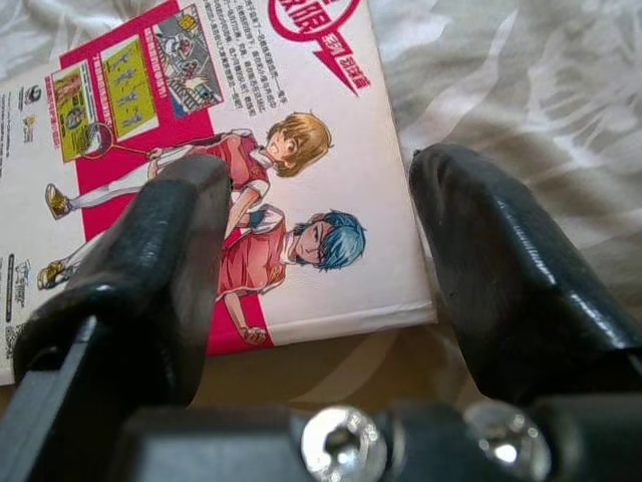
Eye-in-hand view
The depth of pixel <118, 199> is 6.1 inches.
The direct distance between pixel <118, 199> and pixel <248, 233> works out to 2.4 inches.
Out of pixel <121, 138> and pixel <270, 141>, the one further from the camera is pixel <121, 138>.
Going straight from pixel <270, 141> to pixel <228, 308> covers 2.2 inches.
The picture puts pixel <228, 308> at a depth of 4.8 inches.
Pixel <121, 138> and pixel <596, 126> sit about 6.6 inches from each other.
